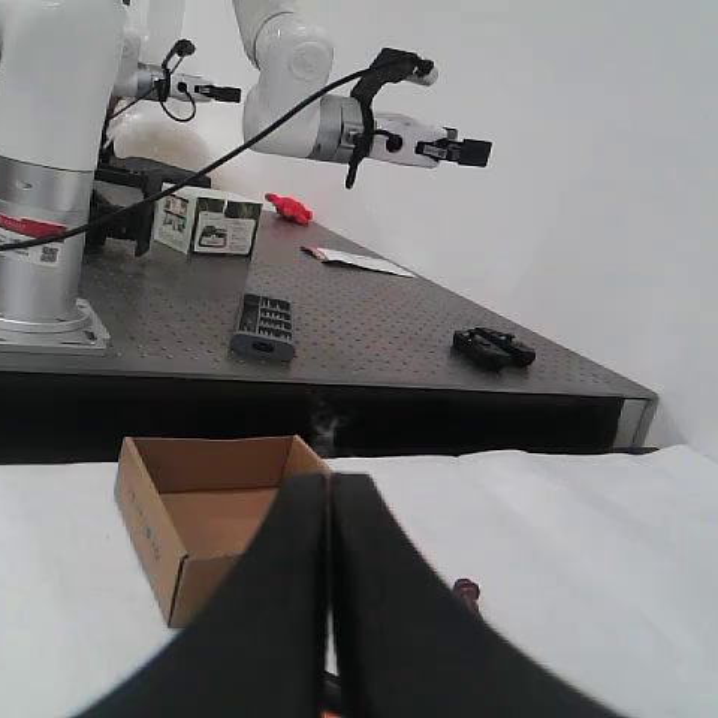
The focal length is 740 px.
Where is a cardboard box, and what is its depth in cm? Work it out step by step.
Position in the image: (199, 220)
Edges: (201, 253), (211, 189)
Span in pixels = √((211 − 201)² + (253 − 189)²) = 65 px
Physical span ≈ 10.2 cm
Distance from the camera = focal length × physical span ÷ span in pixels = 740 × 10.2 ÷ 65 = 116.1 cm
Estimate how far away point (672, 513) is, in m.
0.763
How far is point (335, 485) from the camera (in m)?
0.110
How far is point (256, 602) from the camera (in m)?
0.079
